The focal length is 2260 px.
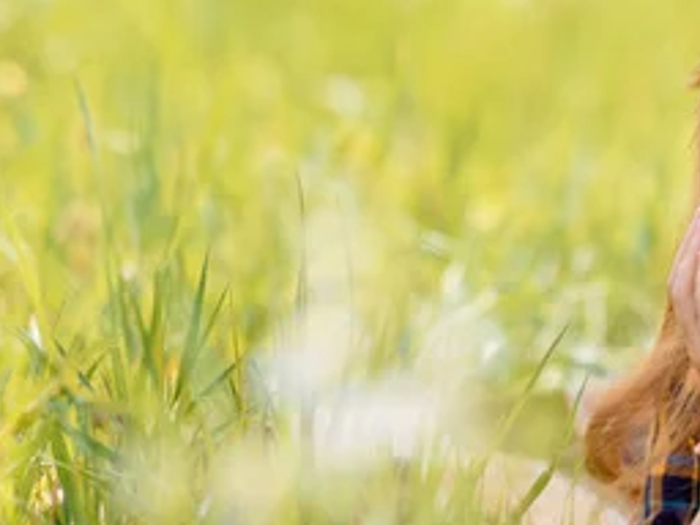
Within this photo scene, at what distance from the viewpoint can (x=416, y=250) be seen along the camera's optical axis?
11.4 ft

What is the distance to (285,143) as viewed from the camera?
4339 mm

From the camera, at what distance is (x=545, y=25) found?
5701mm

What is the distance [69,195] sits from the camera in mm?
3810

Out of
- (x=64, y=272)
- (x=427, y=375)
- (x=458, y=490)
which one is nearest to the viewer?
(x=458, y=490)

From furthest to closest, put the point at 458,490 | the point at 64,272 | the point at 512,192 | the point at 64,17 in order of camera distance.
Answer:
the point at 64,17 > the point at 512,192 > the point at 64,272 > the point at 458,490

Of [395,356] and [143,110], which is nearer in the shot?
[395,356]

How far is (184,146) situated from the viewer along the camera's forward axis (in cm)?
363

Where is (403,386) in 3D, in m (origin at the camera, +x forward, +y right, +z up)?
(2.63, 0.06, -0.14)

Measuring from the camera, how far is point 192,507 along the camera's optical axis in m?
2.30

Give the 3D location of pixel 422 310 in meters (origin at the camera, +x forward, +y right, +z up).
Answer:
(3.19, 0.10, -0.07)

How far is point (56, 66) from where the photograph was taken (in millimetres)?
4703

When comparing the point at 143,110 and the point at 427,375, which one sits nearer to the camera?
the point at 427,375

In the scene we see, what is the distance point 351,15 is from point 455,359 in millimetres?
2807

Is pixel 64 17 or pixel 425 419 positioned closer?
pixel 425 419

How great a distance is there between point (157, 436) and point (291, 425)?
14cm

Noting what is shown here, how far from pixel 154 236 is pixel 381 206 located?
2.25 feet

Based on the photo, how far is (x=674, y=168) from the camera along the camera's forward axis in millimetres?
4356

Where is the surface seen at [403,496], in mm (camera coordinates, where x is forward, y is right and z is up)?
(2439, 57, -252)

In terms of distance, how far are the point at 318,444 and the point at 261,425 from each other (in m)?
0.07

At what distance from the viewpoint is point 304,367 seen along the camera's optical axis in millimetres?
2548

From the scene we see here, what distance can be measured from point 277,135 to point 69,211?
79cm

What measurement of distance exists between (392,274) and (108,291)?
22.7 inches
